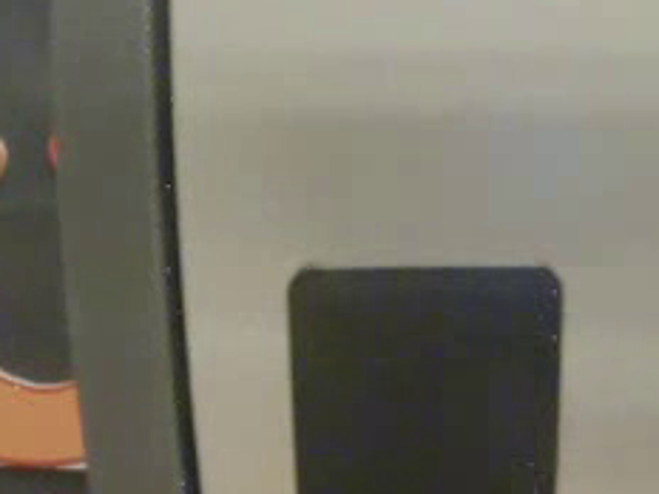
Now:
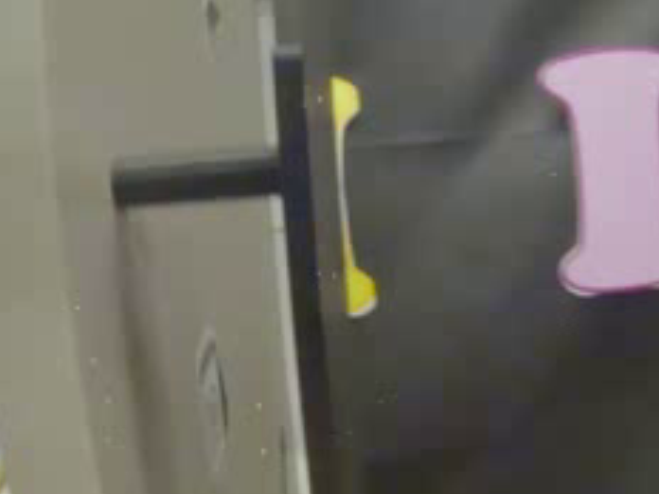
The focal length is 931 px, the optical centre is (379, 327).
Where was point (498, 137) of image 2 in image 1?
out of view
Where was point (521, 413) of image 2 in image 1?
out of view
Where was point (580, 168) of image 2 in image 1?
out of view
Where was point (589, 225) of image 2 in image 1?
out of view
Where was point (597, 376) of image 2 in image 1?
out of view
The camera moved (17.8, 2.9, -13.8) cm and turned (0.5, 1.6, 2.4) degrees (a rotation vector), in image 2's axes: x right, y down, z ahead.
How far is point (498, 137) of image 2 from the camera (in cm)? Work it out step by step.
In image 1: out of view, so can't triangulate
Depth by eye ≈ 61.4 cm
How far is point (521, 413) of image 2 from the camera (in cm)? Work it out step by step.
In image 1: out of view, so can't triangulate
Depth by eye ≈ 64.2 cm
